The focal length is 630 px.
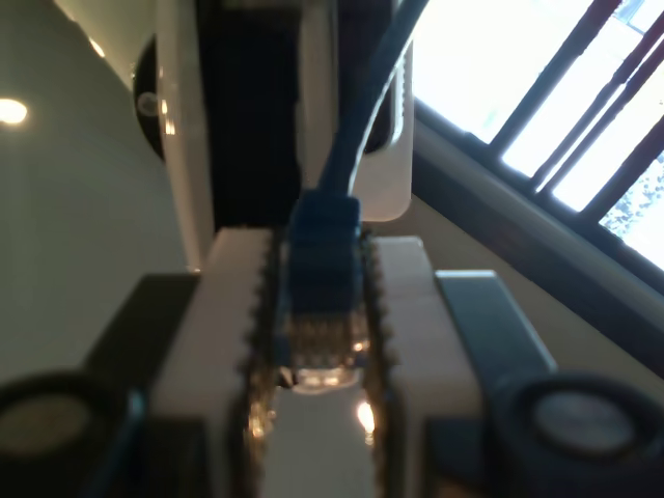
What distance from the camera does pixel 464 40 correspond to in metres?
1.937

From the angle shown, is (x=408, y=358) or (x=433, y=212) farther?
(x=433, y=212)

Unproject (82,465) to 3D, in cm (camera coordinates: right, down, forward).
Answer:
(-2.4, 2.1, 6.2)

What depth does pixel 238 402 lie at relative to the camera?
77 mm

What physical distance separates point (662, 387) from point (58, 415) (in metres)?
2.247

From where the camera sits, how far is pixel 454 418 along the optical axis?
0.240 feet

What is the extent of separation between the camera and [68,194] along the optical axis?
1782mm

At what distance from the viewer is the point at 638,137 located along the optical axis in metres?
1.911

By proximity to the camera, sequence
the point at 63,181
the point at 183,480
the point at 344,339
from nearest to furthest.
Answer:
the point at 183,480, the point at 344,339, the point at 63,181

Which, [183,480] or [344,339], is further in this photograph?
[344,339]

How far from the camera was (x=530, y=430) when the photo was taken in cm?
6.7

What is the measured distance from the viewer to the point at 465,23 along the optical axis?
75.63 inches

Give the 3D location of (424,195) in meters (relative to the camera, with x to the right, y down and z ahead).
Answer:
(0.306, -0.185, 2.025)

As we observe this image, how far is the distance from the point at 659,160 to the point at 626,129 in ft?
0.447

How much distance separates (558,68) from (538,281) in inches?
25.62

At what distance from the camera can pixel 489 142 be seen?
2.011 meters

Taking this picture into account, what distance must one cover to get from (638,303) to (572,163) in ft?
1.554

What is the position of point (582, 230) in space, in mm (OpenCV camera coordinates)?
(806, -71, 2026)

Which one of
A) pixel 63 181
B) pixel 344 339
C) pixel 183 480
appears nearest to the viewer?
pixel 183 480

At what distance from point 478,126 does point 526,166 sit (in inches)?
7.88

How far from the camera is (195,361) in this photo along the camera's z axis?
82 millimetres

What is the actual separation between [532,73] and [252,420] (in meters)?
2.018

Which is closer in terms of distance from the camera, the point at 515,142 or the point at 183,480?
the point at 183,480
